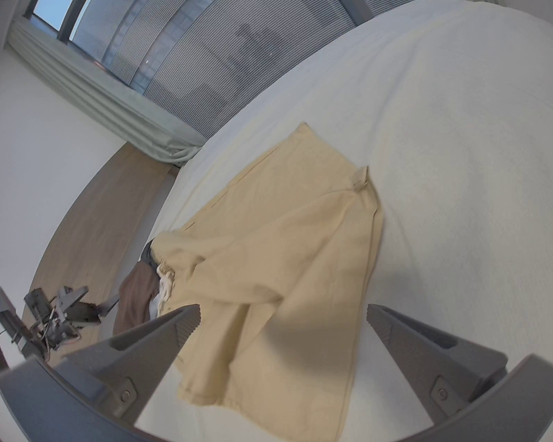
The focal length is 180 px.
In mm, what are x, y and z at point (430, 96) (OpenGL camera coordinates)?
(178, 144, -139)

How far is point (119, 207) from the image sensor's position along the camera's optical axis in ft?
2.799

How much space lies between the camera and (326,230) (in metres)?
0.152

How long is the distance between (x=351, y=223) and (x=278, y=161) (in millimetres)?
192

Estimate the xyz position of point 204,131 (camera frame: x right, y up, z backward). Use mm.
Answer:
(-543, 669, -1226)

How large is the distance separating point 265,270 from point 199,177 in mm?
604

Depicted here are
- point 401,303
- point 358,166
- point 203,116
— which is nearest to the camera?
point 401,303

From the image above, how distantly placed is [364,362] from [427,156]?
0.170 meters

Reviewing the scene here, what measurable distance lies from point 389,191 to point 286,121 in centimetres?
30.7

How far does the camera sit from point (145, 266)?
477 millimetres

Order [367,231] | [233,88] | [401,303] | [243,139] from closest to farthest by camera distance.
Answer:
[401,303] → [367,231] → [243,139] → [233,88]

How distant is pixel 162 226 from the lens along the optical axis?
702mm

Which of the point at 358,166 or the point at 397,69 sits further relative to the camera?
the point at 397,69

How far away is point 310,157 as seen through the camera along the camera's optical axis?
0.236m

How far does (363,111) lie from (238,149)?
363mm

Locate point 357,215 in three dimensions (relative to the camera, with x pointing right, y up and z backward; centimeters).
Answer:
(6.5, 0.4, -13.9)

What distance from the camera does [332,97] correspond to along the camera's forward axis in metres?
0.284

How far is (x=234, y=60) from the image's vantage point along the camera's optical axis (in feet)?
2.862

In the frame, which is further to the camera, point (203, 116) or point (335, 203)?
point (203, 116)

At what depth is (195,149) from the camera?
3.812 ft

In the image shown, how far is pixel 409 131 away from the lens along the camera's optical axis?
0.144 meters

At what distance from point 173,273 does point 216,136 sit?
0.908m
